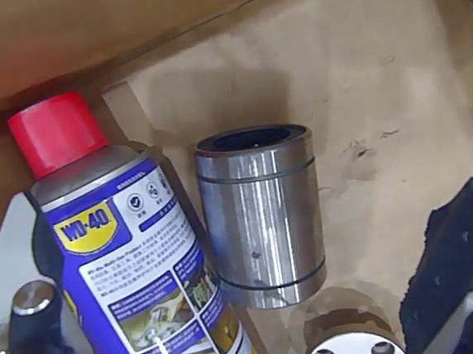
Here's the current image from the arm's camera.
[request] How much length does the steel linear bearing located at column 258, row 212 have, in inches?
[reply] 3.2 in, roughly.
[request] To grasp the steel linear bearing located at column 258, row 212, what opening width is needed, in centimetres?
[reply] 4.8 cm wide.
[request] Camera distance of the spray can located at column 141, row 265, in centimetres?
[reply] Approximately 15.5 cm.
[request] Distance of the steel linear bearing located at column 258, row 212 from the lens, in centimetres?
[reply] It's 15.2 cm away.
